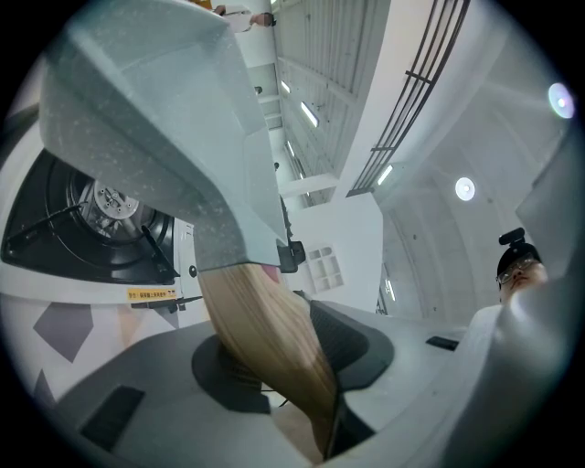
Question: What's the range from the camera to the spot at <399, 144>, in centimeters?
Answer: 224.2

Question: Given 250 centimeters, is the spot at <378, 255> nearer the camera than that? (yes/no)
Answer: No

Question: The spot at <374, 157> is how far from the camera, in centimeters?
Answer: 255.1

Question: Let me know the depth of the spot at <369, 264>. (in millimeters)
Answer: 3187

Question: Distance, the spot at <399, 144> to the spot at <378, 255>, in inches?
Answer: 107.1

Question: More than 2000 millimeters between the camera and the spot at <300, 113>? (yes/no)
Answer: Yes

